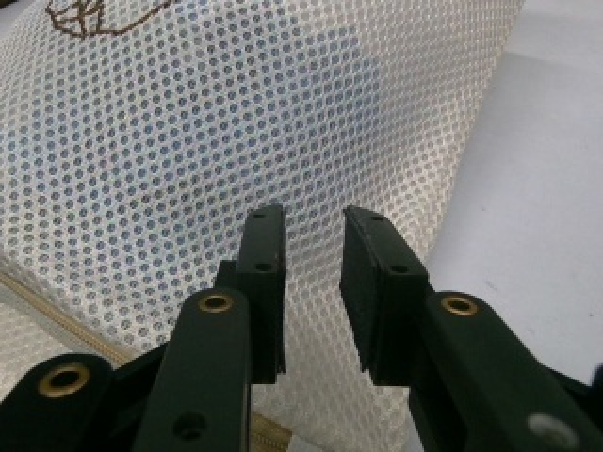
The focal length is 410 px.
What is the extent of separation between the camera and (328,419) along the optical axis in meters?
0.108

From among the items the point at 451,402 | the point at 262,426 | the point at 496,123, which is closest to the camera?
the point at 451,402

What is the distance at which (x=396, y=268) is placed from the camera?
0.258ft

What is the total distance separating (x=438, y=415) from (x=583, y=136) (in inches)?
7.68

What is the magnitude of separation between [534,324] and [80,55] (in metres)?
0.193

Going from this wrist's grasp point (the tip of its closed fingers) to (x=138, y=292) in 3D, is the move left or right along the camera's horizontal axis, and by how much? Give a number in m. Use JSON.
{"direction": "left", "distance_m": 0.054}

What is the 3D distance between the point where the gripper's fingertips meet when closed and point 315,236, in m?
0.036

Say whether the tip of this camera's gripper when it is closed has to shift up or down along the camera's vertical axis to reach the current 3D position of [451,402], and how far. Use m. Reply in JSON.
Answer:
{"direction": "down", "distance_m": 0.021}

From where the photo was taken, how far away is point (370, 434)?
4.25 inches

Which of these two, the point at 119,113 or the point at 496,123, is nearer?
the point at 119,113

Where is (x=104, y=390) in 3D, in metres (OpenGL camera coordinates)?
(-0.028, -0.023, -0.056)

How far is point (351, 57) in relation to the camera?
0.150m

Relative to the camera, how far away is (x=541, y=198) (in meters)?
0.184

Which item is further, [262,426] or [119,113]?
[119,113]

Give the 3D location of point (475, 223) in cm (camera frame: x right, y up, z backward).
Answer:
(7.3, 0.1, -17.6)

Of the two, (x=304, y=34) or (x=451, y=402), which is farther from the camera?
(x=304, y=34)

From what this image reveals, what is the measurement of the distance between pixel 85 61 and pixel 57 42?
20mm

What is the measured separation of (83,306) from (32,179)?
0.050m

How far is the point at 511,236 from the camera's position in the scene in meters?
0.173

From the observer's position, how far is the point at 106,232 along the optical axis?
13.3cm

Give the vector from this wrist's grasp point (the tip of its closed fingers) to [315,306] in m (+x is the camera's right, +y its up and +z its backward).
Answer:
(0.002, -0.019, -0.020)

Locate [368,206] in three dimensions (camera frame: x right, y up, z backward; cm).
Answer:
(2.6, 0.8, -16.2)

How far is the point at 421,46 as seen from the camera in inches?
6.63

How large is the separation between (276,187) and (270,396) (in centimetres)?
6.9

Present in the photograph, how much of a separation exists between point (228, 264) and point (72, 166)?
0.084m

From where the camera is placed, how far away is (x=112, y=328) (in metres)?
0.121

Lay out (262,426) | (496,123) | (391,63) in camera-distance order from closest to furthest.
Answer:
1. (262,426)
2. (391,63)
3. (496,123)
